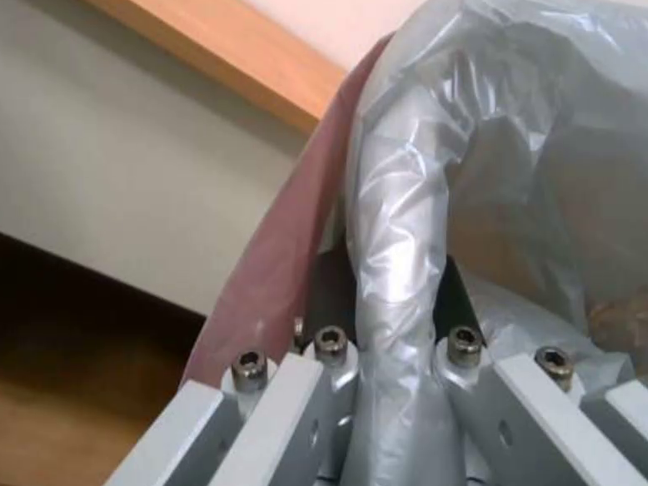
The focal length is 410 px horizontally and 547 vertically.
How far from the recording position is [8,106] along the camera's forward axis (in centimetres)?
25.3

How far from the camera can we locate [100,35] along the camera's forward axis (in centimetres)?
24.4

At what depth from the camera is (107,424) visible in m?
0.478

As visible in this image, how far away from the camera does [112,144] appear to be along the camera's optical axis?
27.0 cm

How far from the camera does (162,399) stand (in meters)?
0.533

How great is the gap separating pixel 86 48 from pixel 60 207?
0.086 metres

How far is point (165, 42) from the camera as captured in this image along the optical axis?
9.39 inches

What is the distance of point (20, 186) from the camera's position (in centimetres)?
27.2

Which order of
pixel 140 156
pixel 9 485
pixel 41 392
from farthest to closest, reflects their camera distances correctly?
pixel 41 392 > pixel 9 485 > pixel 140 156

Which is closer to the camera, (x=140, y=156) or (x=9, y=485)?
(x=140, y=156)

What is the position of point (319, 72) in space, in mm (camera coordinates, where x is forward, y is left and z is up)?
(422, 4, 133)

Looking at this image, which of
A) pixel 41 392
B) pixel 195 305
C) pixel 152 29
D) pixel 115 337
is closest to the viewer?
pixel 152 29

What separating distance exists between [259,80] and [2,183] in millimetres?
178

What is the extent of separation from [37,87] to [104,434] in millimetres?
328

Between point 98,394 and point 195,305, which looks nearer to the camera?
point 195,305

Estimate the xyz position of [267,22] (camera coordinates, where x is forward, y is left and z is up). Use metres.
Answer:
(0.506, 0.069, 0.207)

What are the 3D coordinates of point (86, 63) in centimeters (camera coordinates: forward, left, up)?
(25.0, 14.5, 8.2)

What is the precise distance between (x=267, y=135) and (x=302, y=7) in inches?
13.47

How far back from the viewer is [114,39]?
24.5 centimetres

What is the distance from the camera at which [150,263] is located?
1.006 feet

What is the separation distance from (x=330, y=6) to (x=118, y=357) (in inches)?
18.08

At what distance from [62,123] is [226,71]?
0.363 feet
